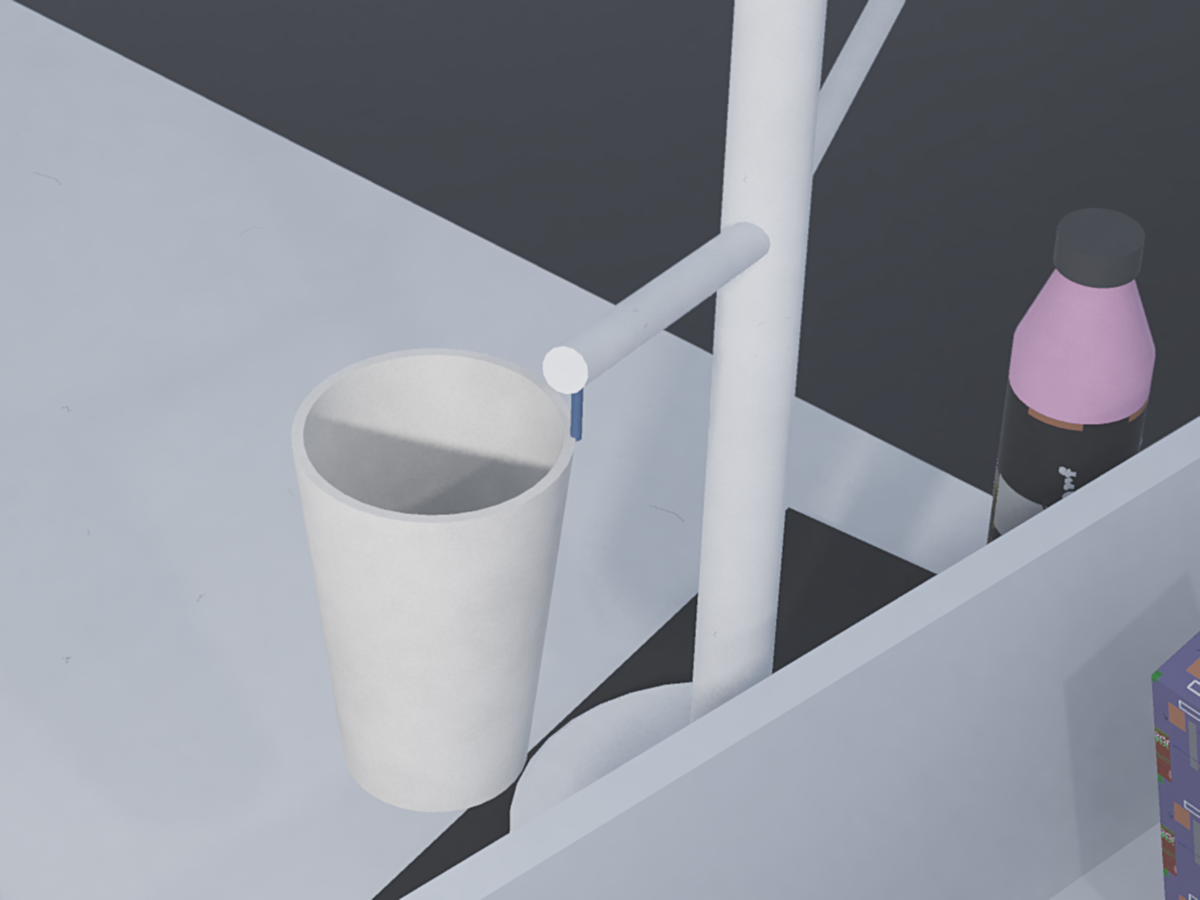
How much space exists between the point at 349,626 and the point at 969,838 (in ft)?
0.857

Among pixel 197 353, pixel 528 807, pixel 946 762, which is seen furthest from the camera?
pixel 197 353

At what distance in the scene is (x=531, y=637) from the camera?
0.871m

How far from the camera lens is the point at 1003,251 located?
2.640m

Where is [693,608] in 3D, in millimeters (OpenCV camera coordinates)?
(34, 58, 1208)

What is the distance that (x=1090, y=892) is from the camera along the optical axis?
109.6 cm

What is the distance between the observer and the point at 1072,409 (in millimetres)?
1144

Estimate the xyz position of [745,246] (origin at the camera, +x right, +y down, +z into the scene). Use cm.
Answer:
(4.1, -5.8, 92.6)

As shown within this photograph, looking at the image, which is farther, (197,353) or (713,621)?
(197,353)

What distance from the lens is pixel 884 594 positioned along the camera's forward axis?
1218mm

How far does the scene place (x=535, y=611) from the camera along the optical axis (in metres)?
0.865

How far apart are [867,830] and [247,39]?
1.979 meters

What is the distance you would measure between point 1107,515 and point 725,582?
0.397 ft

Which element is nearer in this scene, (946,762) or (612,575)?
(946,762)

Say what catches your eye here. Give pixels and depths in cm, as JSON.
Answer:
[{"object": "bottle", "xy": [1075, 371], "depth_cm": 113.6}]

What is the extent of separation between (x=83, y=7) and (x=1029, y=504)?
187.3 cm

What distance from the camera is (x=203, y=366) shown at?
1321mm

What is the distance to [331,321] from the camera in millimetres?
1348
